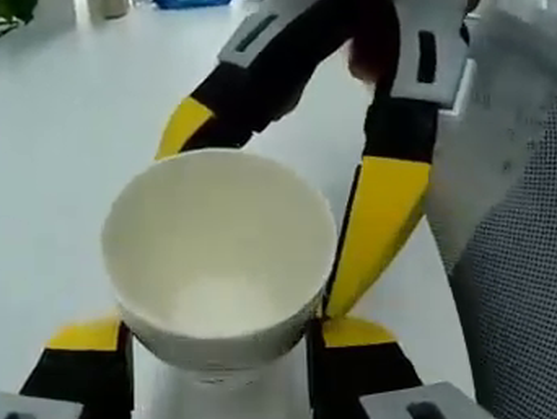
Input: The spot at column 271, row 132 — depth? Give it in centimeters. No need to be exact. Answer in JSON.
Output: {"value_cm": 34}
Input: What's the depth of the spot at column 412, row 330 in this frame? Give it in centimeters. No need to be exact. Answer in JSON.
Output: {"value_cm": 21}
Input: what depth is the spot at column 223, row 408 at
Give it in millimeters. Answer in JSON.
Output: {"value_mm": 172}
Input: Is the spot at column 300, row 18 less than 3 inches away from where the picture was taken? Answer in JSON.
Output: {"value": false}
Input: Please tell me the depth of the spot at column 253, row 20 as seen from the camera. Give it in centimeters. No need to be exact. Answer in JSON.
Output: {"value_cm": 15}
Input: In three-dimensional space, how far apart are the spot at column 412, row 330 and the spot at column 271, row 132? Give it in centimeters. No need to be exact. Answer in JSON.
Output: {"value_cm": 23}
